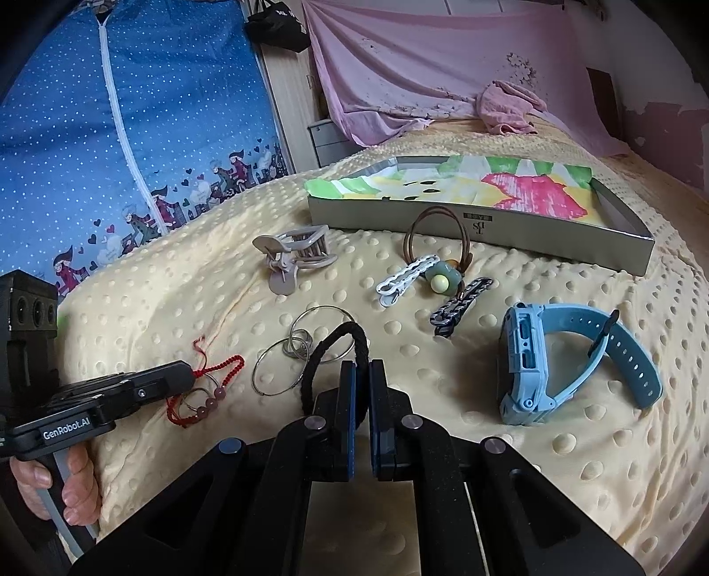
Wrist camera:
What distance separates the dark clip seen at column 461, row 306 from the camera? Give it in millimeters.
159 mm

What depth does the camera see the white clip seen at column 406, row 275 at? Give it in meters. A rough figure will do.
0.19 m

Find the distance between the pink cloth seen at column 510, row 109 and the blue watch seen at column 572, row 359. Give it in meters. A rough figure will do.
1.25 m

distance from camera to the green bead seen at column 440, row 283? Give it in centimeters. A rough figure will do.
17 cm

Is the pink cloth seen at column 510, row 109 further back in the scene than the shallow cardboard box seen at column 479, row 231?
yes

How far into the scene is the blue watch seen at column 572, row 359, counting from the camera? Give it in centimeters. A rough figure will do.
11 cm

